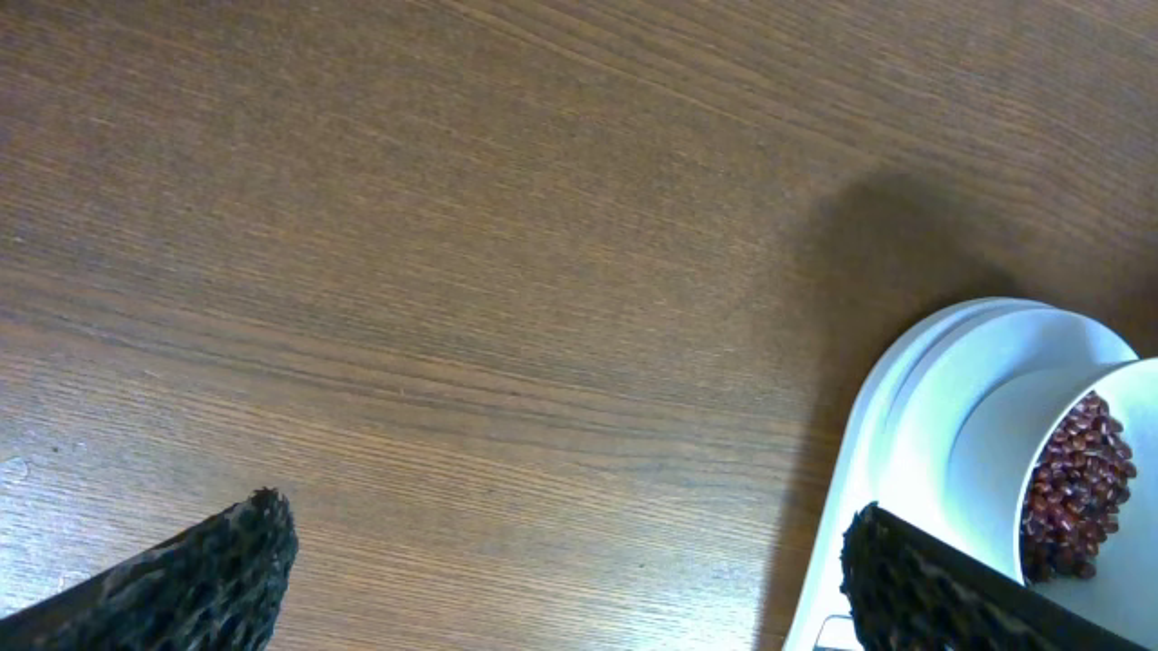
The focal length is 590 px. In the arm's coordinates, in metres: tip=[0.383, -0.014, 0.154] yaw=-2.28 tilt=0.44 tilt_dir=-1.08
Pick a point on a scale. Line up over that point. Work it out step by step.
Scale: pixel (990, 340)
Where the gripper would land: (514, 387)
Offset right in the picture ≈ 0.203 m
Offset up in the picture ≈ 0.023 m
Picture right, in the arm's axes = (cos(yaw), sin(yaw)) = (cos(-2.28), sin(-2.28)) = (-0.651, -0.759)
Picture up, in the arm's axes = (-sin(yaw), cos(yaw)) = (0.759, -0.651)
Move = offset right * picture right + offset up * picture up = 0.203 * (-0.651, -0.759) + 0.023 * (0.759, -0.651) = (-0.115, -0.169) m
New position = tip + move = (0.383, -0.014) + (-0.115, -0.169) = (0.268, -0.183) m
Distance to move = sqrt((-0.115)^2 + (-0.169)^2) = 0.204 m
Already lined up (within 0.02 m)? 0.204 >= 0.02, so no
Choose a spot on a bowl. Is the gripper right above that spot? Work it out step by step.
Bowl: pixel (1010, 424)
Where the gripper would land: (514, 387)
Offset right in the picture ≈ 0.191 m
Offset up in the picture ≈ -0.009 m
Picture right, in the arm's axes = (cos(yaw), sin(yaw)) = (cos(-2.28), sin(-2.28)) = (-0.651, -0.759)
Picture up, in the arm's axes = (-sin(yaw), cos(yaw)) = (0.759, -0.651)
Move = offset right * picture right + offset up * picture up = 0.191 * (-0.651, -0.759) + (-0.009) * (0.759, -0.651) = (-0.131, -0.139) m
New position = tip + move = (0.383, -0.014) + (-0.131, -0.139) = (0.252, -0.153) m
Distance to move = sqrt((-0.131)^2 + (-0.139)^2) = 0.191 m
Lined up (within 0.02 m)? 0.191 >= 0.02, so no
